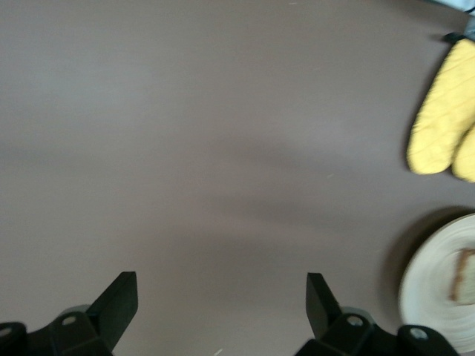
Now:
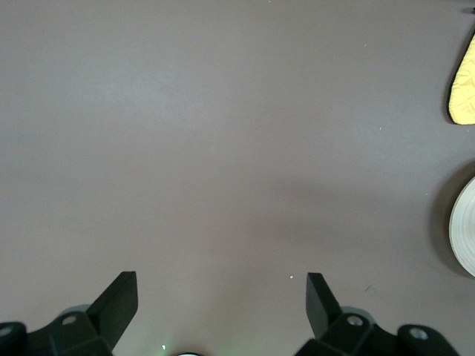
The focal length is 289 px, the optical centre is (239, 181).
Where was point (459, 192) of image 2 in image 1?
[414, 250]
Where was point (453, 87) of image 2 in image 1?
[413, 131]
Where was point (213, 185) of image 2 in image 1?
[110, 249]
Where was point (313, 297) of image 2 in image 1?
on the gripper
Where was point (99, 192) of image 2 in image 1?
out of view
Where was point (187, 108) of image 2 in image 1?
[68, 145]
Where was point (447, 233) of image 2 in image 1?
[396, 294]
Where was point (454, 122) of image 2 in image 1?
[411, 171]
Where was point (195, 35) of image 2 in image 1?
[76, 38]
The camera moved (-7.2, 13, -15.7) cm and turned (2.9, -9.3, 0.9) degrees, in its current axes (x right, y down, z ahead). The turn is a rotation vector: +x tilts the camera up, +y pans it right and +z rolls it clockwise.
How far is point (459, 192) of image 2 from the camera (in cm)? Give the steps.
In image 1: (414, 250)
Lens distortion: small
Without the rotation = (414, 250) rotated by (-2.9, 9.3, -0.9) degrees = (491, 272)
Disparity in y = 272 - 192 = 80 px
Pixels from centre = 272 - 181 = 91 px
Depth = (focal length * move down - pixels from centre * move ahead) / disparity = (289 * 13 - 91 * (-15.7)) / 80 = (3757 - (-1428.7)) / 80 = 5185.7 / 80 = 64.8 cm
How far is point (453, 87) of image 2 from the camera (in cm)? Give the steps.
In image 1: (413, 131)
Lens distortion: small
Without the rotation = (413, 131) rotated by (-2.9, 9.3, -0.9) degrees = (482, 137)
Disparity in y = 137 - 87 = 50 px
Pixels from centre = 137 - 181 = -44 px
Depth = (focal length * move down - pixels from centre * move ahead) / disparity = (289 * 13 - (-44) * (-15.7)) / 50 = (3757 - 690.8) / 50 = 3066.2 / 50 = 61.3 cm
